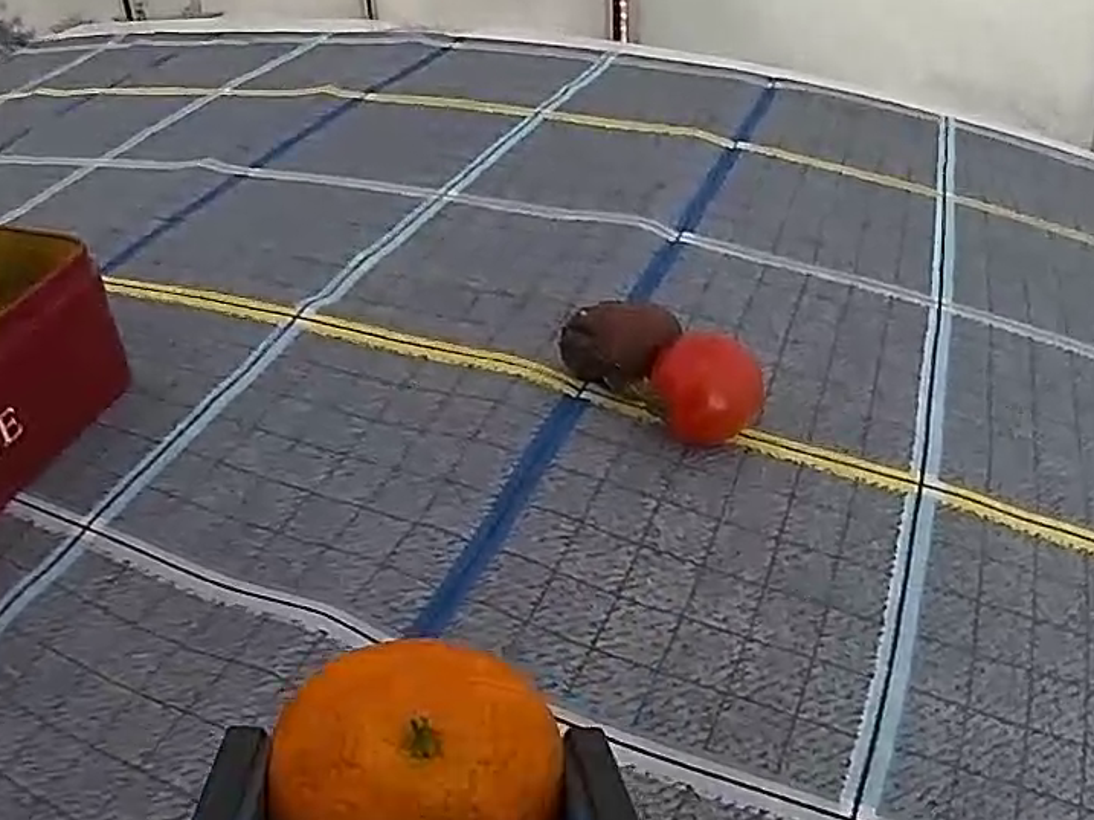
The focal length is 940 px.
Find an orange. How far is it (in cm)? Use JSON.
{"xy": [415, 762], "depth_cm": 9.9}
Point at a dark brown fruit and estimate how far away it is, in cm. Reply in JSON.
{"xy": [611, 342], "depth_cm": 25.6}
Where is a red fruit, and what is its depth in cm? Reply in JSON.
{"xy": [711, 391], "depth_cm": 23.7}
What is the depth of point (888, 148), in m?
0.404
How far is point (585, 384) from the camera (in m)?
0.276
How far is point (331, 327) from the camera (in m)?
0.310
